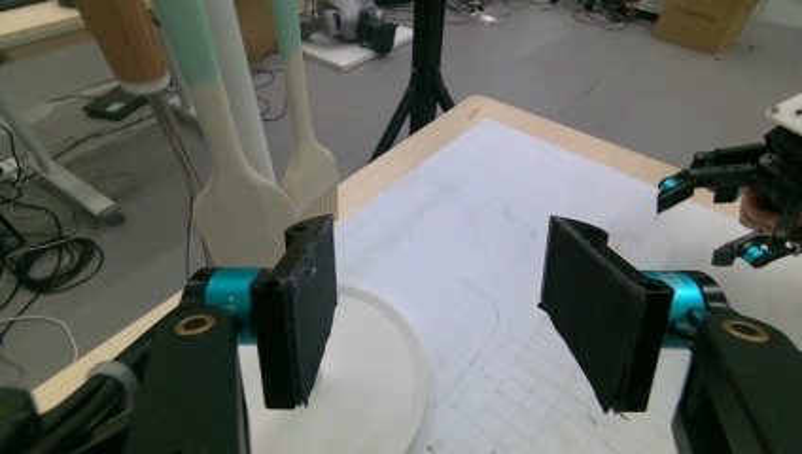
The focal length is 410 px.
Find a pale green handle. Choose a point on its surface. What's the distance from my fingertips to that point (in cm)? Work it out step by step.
Where the fingertips would meet: at (439, 249), depth: about 11.2 cm
Pale green handle: at (195, 67), depth: about 12.7 cm
Ahead = object depth - fingertip depth = 12.7 - 11.2 = 1.5 cm
Right of the fingertips: about -7.4 cm
Down from the fingertips: about -5.6 cm
Total distance = sqrt(ahead^2 + right^2 + down^2) = sqrt(1.5^2 + (-7.4)^2 + (-5.6)^2) = 9.4 cm
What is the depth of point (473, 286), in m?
0.455
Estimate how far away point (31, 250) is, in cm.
128.4
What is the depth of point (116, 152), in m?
1.670
